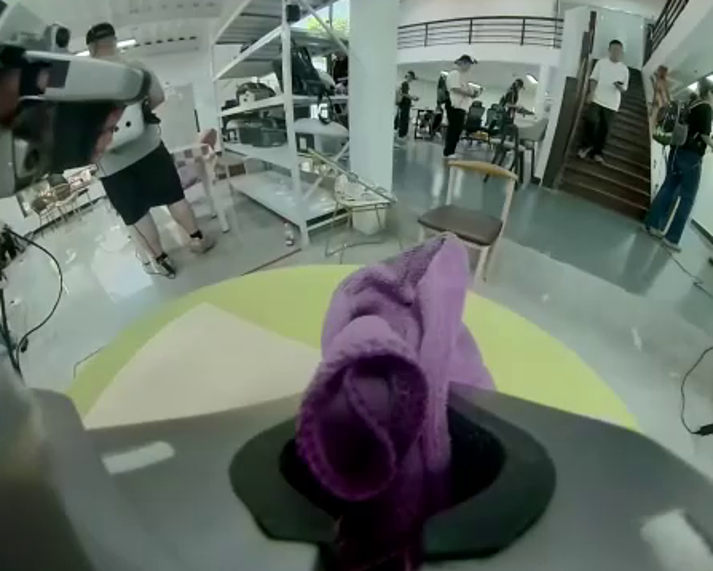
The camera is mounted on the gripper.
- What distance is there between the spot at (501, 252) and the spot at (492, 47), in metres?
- Roughly 6.770 m.
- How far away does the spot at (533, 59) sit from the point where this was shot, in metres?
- It's about 3.300 m away.
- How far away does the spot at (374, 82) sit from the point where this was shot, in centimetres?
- Around 126.8 cm.
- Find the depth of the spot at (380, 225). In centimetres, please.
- Its depth is about 193.9 cm.
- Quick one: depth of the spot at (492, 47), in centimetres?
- It's roughly 375.6 cm from the lens.
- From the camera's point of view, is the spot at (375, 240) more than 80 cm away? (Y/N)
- Y.
